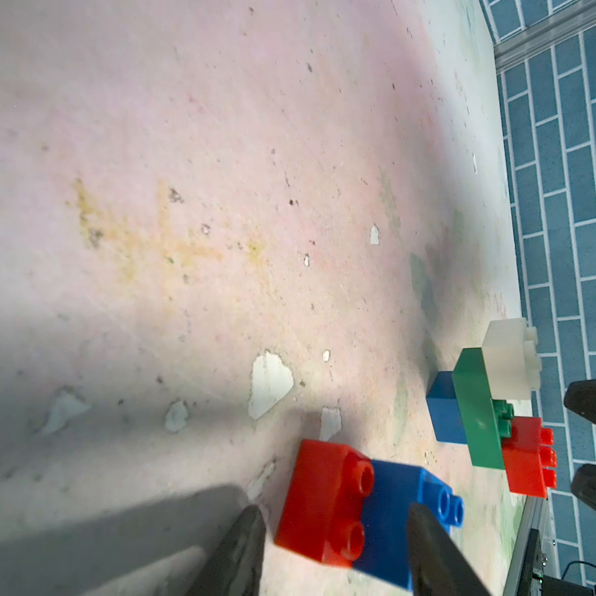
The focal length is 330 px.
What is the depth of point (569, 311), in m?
0.608
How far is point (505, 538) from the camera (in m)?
0.353
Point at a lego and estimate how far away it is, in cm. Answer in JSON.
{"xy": [333, 477], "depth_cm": 9.8}
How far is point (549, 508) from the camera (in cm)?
64.3
